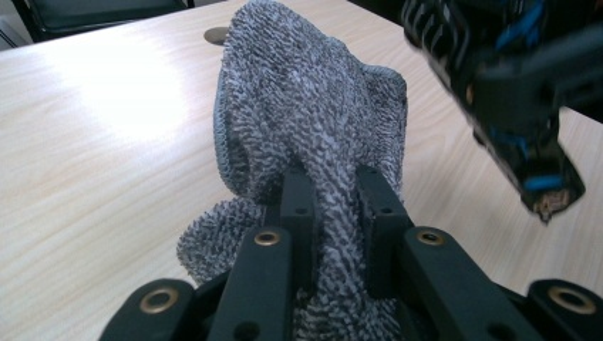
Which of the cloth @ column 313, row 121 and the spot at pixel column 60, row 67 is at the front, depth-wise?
The nearer one is the cloth @ column 313, row 121.
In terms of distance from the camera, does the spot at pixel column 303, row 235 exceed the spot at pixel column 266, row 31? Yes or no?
no
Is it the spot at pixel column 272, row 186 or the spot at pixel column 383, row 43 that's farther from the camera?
My answer is the spot at pixel column 383, row 43.
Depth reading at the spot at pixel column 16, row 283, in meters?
The depth is 0.172 metres.
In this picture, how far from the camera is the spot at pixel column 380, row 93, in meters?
That's 0.136 metres.
